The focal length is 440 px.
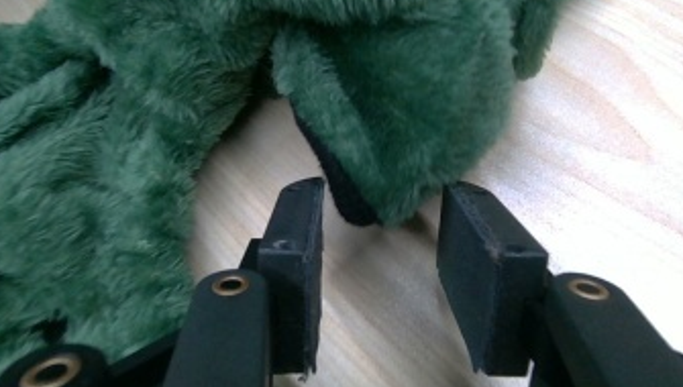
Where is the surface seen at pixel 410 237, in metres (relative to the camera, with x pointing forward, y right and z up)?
(0.117, 0.018, -0.011)

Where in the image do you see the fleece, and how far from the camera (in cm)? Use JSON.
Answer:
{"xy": [386, 121], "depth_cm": 9.6}

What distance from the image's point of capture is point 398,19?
0.089 metres

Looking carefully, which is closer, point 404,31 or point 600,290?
point 600,290

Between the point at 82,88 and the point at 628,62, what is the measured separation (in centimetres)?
15.5

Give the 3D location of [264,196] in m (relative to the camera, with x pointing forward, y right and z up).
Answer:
(0.128, -0.022, -0.001)

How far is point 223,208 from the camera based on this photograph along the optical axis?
0.422 feet

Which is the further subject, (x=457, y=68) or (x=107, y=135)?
(x=107, y=135)

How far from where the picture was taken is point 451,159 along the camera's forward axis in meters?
0.094

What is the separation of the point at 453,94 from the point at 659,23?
0.091 meters

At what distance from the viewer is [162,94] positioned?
10.7 cm

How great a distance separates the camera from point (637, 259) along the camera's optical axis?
0.350 ft

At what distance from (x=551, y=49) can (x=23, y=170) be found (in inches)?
5.88

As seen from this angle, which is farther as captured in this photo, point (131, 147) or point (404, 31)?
point (131, 147)

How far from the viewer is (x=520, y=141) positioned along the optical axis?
12.4cm

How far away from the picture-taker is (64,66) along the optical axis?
11.8cm

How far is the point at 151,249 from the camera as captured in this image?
10.5 centimetres

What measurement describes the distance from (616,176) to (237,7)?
10.3 centimetres
